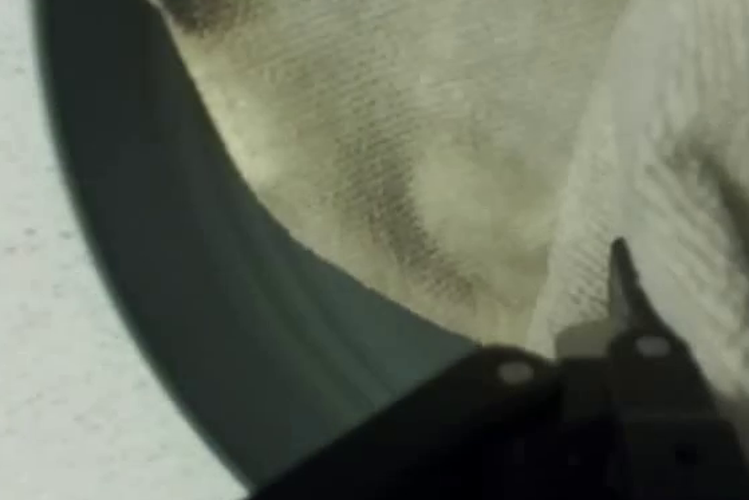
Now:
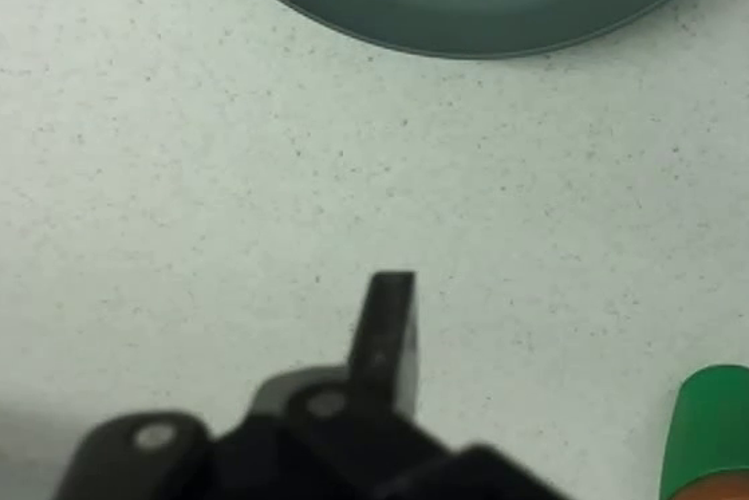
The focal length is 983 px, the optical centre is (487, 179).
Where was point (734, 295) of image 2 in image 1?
out of view
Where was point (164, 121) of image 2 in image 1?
out of view
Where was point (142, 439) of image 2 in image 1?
on the gripper
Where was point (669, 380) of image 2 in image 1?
out of view
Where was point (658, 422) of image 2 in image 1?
out of view
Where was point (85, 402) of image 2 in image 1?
out of view
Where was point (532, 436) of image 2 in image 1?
out of view
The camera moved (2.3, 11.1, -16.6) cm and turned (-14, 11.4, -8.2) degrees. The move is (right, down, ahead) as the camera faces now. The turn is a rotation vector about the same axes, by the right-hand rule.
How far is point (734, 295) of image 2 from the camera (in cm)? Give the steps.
Match in image 1: out of view, so can't triangulate
Estimated depth ≈ 48.4 cm
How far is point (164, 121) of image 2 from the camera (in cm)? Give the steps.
Match in image 1: out of view, so can't triangulate
Estimated depth ≈ 46.7 cm
